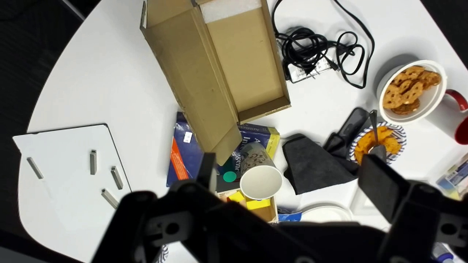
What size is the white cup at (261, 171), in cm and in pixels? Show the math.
Real size ≈ 11.8 cm
Edge pixels: (261, 144), (261, 199)
Size in the image = 199 - 144 = 55 px
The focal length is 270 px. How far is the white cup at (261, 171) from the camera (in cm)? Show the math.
Depth = focal length * real size / size in the image = 270 * 11.8 / 55 = 57.9 cm
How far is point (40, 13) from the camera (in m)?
1.184
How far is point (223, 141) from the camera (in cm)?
54.7
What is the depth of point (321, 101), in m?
0.638
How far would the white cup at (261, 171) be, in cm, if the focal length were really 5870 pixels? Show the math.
Depth = focal length * real size / size in the image = 5870 * 11.8 / 55 = 1259.4 cm
